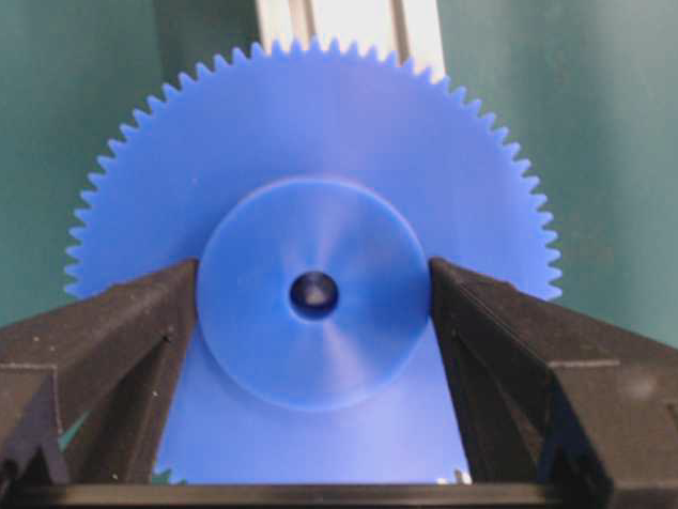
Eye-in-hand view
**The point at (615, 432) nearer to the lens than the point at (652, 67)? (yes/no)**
yes

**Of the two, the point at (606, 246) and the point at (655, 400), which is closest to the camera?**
point at (655, 400)

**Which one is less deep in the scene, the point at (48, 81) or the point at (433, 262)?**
point at (433, 262)

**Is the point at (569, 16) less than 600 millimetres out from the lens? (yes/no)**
yes

